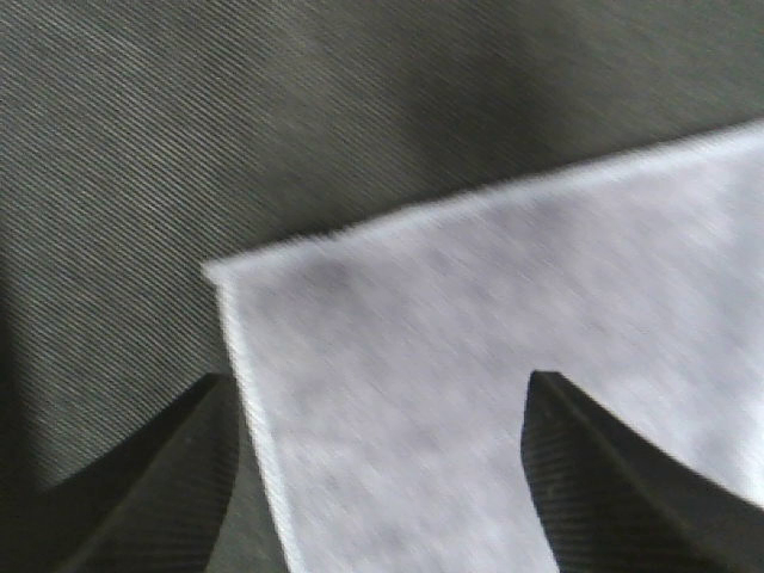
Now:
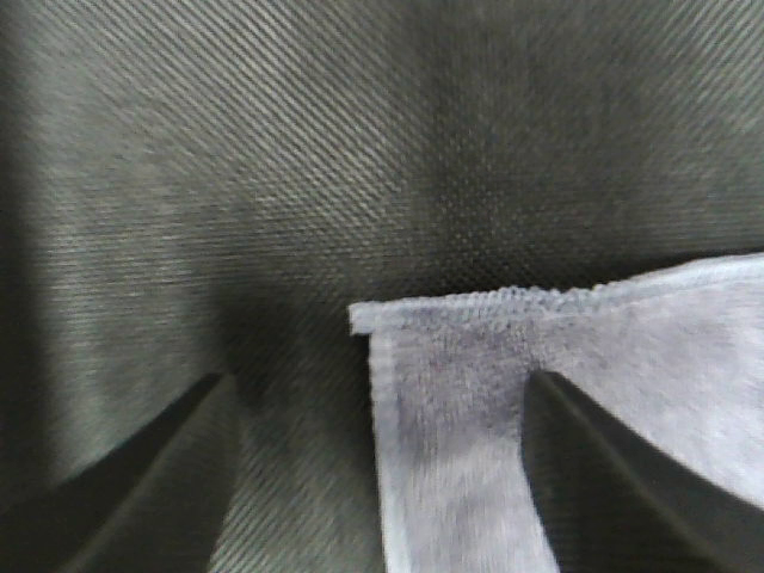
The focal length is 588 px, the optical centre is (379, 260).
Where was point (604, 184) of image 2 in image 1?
[366, 171]
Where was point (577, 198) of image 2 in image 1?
[351, 181]
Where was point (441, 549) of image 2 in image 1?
[296, 418]
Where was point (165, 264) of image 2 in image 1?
[97, 251]
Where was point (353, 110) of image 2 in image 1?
[208, 141]
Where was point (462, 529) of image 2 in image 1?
[308, 402]
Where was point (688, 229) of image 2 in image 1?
[420, 193]
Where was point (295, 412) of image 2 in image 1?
[191, 338]
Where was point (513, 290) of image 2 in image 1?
[321, 243]
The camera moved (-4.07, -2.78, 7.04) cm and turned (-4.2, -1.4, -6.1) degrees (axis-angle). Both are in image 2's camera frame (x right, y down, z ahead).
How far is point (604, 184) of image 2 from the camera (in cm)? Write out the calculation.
Match in image 1: (366, 171)
Lens distortion: small
With the camera's turn undone = (366, 171) rotated by (4.2, 1.4, 6.1) degrees = (392, 126)
Disparity in x = 392 - 604 = -212 px
Pixels from centre = 392 - 379 = 13 px
Depth = (focal length · move right - pixels from centre · move ahead) / disparity = (588 · (-4.07) - 13 · 7.04) / (-212) = (-2393.16 - 91.52) / (-212) = -2484.68 / (-212) = 11.7 cm
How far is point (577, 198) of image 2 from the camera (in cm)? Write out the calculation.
Match in image 1: (351, 181)
Lens distortion: small
With the camera's turn undone = (351, 181) rotated by (4.2, 1.4, 6.1) degrees = (376, 135)
Disparity in x = 376 - 577 = -201 px
Pixels from centre = 376 - 379 = -3 px
Depth = (focal length · move right - pixels from centre · move ahead) / disparity = (588 · (-4.07) - (-3) · 7.04) / (-201) = (-2393.16 - (-21.12)) / (-201) = -2372.04 / (-201) = 11.8 cm
